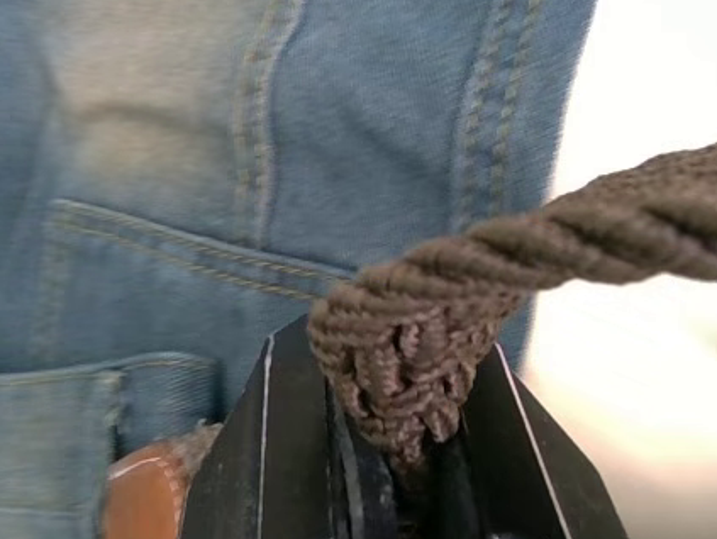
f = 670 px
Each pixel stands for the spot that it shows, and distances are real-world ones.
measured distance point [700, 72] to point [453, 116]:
5 centimeters
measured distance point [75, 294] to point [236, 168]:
7 centimeters
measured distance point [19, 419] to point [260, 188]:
10 centimeters
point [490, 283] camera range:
6 centimeters
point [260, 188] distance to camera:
17 centimeters
